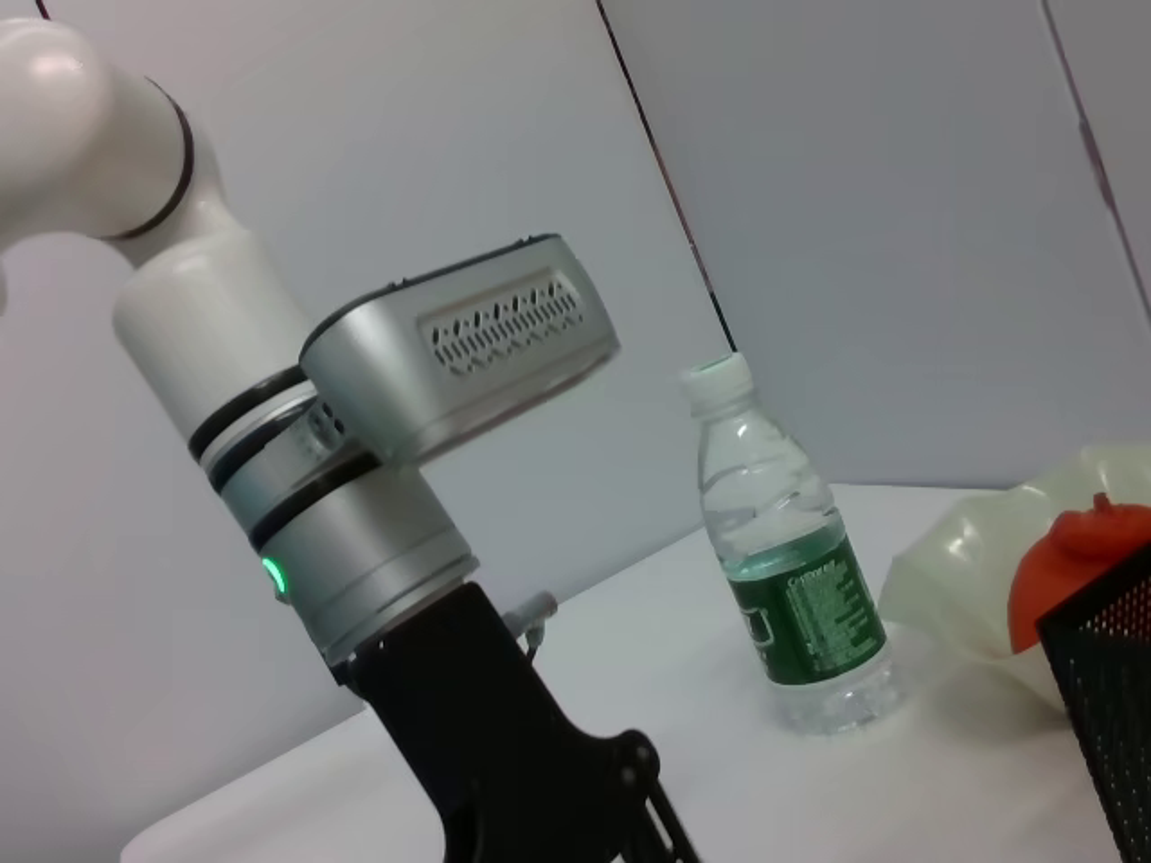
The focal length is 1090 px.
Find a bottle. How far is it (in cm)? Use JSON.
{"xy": [777, 531], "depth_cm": 48.9}
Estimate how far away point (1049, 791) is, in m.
0.406
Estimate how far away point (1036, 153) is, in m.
0.608
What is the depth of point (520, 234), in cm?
89.3
